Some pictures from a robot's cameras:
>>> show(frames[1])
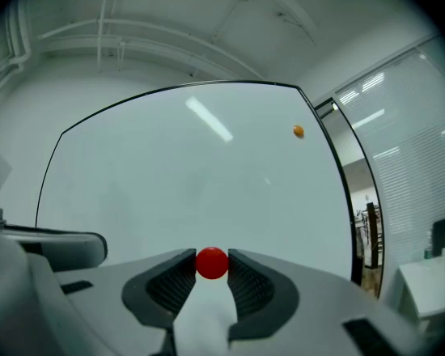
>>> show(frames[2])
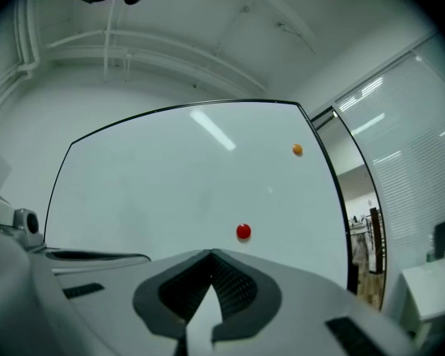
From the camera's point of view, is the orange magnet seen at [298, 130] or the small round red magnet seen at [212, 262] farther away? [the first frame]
Farther: the orange magnet
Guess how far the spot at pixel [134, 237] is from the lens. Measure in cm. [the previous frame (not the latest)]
That's 19.0 centimetres.
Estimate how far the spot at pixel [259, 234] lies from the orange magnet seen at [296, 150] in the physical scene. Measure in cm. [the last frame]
Straight line: 25.4 centimetres.
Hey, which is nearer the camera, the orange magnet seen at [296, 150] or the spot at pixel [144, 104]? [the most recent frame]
Pretty sure it's the orange magnet seen at [296, 150].
